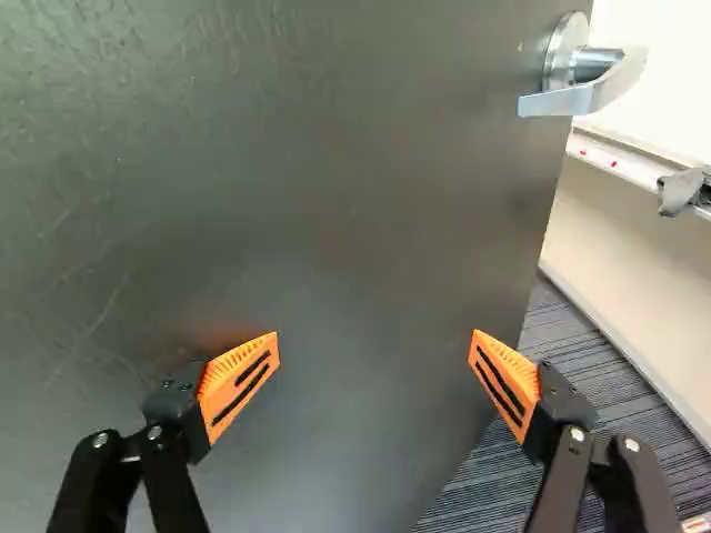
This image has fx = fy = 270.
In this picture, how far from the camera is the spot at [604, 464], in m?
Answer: ~0.096 metres
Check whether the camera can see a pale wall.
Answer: yes
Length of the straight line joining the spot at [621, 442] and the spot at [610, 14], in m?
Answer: ~0.989 metres
